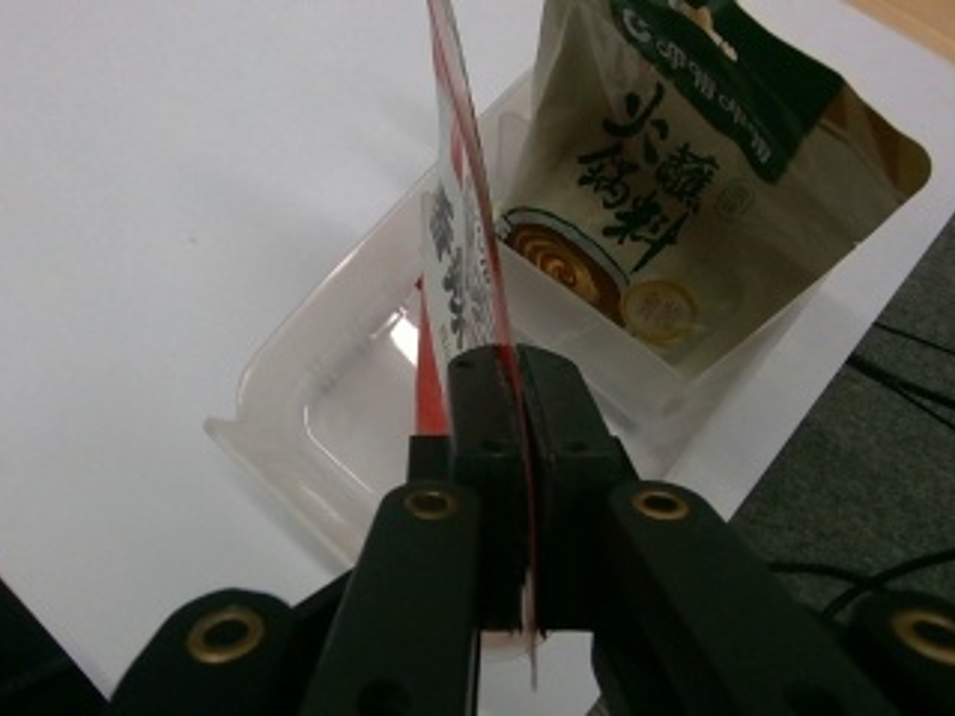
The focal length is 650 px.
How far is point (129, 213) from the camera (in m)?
0.332
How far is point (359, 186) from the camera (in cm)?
33.0
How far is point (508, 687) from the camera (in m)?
0.261
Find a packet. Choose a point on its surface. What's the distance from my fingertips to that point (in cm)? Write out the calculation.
Where the fingertips would meet: pixel (500, 407), depth ≈ 11.2 cm
Packet: pixel (717, 171), depth ≈ 19.7 cm
Forward = object depth - fingertip depth = 19.7 - 11.2 = 8.5 cm
Right of the fingertips ≈ 7.4 cm
Down from the fingertips ≈ -6.6 cm
Straight-line distance = sqrt(forward^2 + right^2 + down^2) = sqrt(8.5^2 + 7.4^2 + (-6.6)^2) = 13.1 cm
